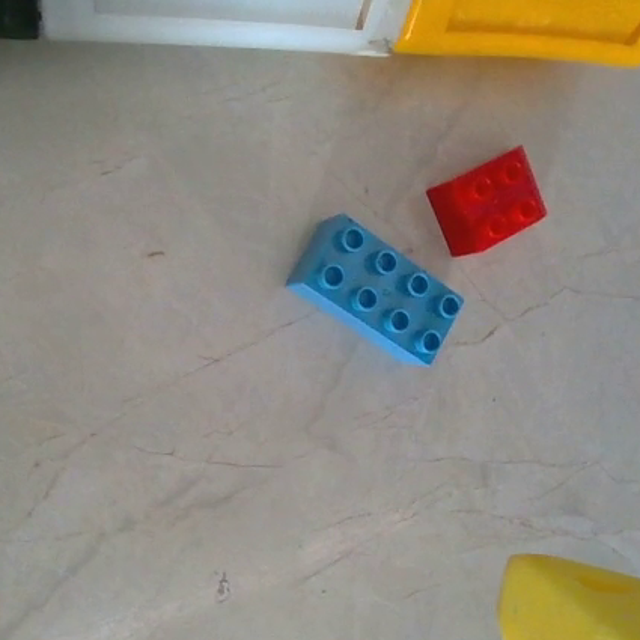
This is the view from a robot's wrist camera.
Prompt: Compared to the loose blue brick at [377, 288], does the red brick at [490, 202] lie to the left or the right in this wrist-camera image?
Response: Right.

Prompt: Toward the yellow-orange bin at [521, 23]: must the loose blue brick at [377, 288] shift left or right in the frame?
Response: Right.

Prompt: In the image, which vertical direction moves the gripper away from the red brick at [490, 202]?
Response: Down.

Prompt: On the screen, to get to the red brick at [490, 202], which vertical direction does the yellow-orange bin at [521, 23] need to take?
Response: Down.

